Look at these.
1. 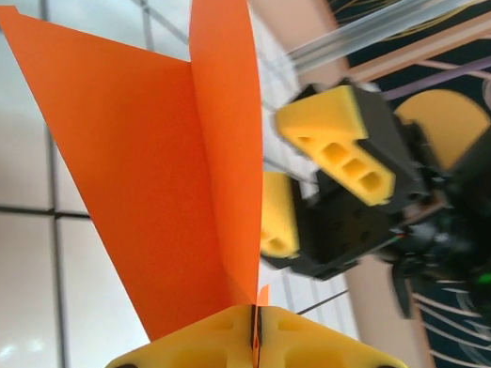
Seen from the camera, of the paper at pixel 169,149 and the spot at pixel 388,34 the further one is the spot at pixel 388,34.
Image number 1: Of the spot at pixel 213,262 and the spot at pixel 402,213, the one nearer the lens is the spot at pixel 213,262.
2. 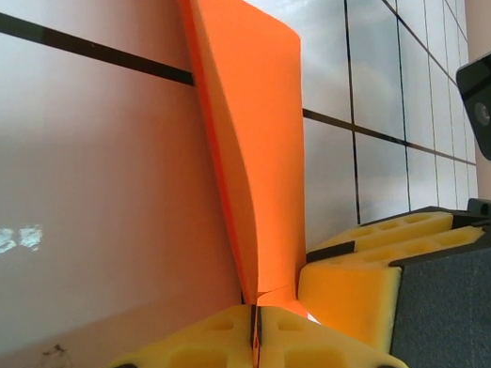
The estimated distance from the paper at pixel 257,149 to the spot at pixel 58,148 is 6.6 centimetres.
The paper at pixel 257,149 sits 12.8 centimetres from the camera.
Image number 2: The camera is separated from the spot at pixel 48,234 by 7.7 centimetres.
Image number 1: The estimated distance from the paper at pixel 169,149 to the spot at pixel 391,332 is 66.0 centimetres.
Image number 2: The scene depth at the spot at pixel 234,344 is 7.1 centimetres.
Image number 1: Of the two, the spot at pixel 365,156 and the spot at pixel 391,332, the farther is the spot at pixel 391,332.
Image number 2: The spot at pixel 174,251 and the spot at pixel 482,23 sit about 71.6 centimetres from each other.
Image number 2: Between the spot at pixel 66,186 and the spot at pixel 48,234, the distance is 1.1 centimetres.
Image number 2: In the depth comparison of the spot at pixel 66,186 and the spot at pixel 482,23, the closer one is the spot at pixel 66,186.
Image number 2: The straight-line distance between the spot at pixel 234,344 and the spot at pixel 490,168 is 66.0 centimetres.
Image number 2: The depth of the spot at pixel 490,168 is 59.3 centimetres.
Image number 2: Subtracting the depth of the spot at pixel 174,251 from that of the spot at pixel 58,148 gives -2.2 centimetres.
